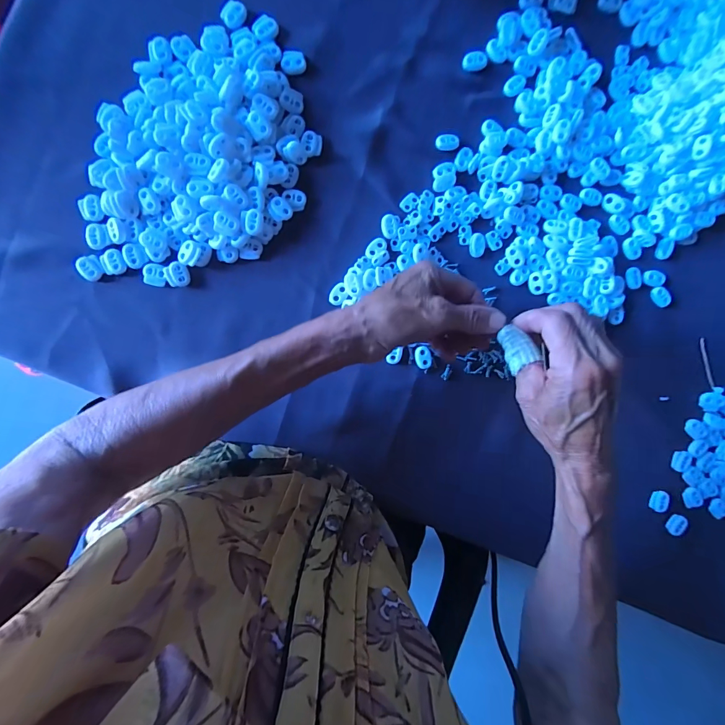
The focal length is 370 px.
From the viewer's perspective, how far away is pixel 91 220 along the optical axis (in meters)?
0.323

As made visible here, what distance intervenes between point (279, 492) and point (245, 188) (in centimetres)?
25.9

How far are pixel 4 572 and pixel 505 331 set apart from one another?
0.301 meters

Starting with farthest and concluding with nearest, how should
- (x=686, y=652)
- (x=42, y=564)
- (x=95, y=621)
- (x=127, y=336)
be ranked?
(x=686, y=652) → (x=127, y=336) → (x=42, y=564) → (x=95, y=621)

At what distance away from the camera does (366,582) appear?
28.2 centimetres

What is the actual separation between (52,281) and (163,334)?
10.5 centimetres

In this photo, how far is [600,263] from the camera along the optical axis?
35.9cm

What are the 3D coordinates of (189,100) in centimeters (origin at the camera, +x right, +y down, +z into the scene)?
(-14.5, -22.0, 31.2)

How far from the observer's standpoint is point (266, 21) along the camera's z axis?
1.066 ft

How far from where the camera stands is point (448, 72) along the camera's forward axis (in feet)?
1.146

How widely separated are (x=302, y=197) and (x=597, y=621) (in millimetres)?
413

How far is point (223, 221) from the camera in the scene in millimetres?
322

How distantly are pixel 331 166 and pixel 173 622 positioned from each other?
1.166ft

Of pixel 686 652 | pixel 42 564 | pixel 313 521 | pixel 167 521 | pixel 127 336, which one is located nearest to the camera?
pixel 42 564

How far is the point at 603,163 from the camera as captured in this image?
14.03 inches

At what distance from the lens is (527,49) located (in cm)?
34.7

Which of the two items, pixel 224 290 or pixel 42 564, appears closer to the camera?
pixel 42 564

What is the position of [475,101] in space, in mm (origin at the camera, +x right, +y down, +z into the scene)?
(107, -248, 353)

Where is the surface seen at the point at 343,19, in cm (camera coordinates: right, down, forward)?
(-1.7, -31.3, 33.9)

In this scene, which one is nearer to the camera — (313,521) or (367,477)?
(313,521)

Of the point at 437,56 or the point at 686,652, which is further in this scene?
the point at 686,652

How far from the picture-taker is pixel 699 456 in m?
0.397

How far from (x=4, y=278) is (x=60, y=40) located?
209mm
